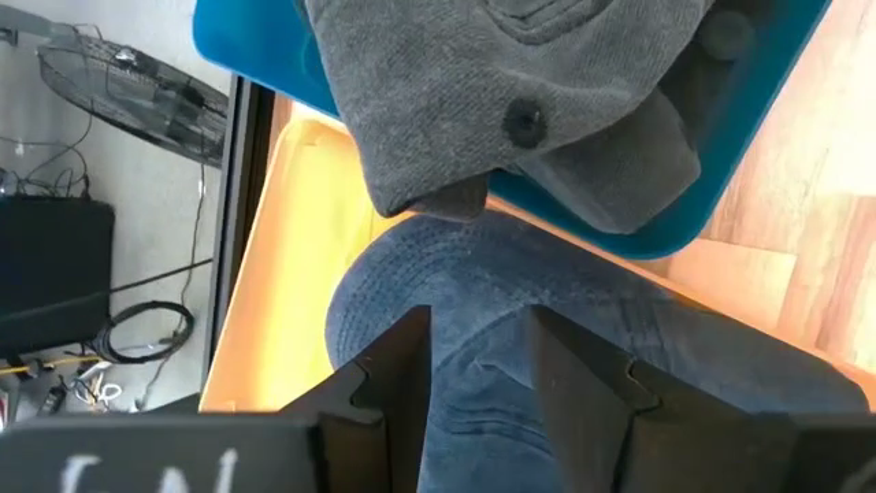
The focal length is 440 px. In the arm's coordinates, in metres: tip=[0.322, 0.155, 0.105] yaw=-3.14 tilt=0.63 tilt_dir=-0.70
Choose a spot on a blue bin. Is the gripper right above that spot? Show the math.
Blue bin: at (253, 39)
Spot straight below the gripper: (580, 298)
Error right in the picture: about -0.155 m
Error up in the picture: about 0.136 m
Picture right, in the arm's axes = (cos(yaw), sin(yaw)) = (cos(-3.14), sin(-3.14)) = (-1.000, -0.002)
Picture up, in the arm's axes = (-sin(yaw), cos(yaw)) = (0.002, -1.000)
Move = error right * picture right + error up * picture up = -0.155 * (-1.000, -0.002) + 0.136 * (0.002, -1.000) = (0.155, -0.136) m
Target = tip + move = (0.322, 0.155) + (0.155, -0.136) = (0.477, 0.019) m
Length of the move = sqrt(0.155^2 + (-0.136)^2) = 0.206 m
Lined up (within 0.02 m)? 0.206 >= 0.02, so no
